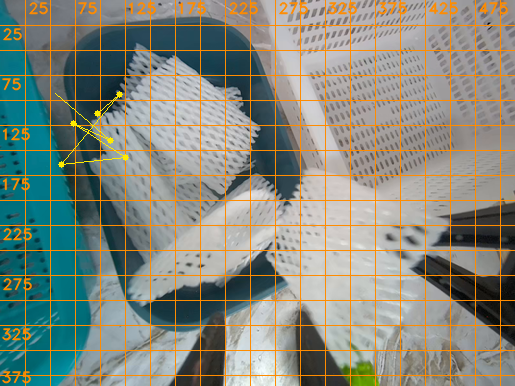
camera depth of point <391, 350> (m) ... 0.26
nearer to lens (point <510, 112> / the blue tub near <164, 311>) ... blue tub near <164, 311>
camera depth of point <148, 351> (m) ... 0.20
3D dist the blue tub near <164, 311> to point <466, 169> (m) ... 0.36
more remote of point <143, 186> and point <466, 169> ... point <466, 169>
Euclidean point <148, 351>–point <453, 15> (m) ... 0.55
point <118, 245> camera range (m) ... 0.16
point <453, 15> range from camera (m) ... 0.31
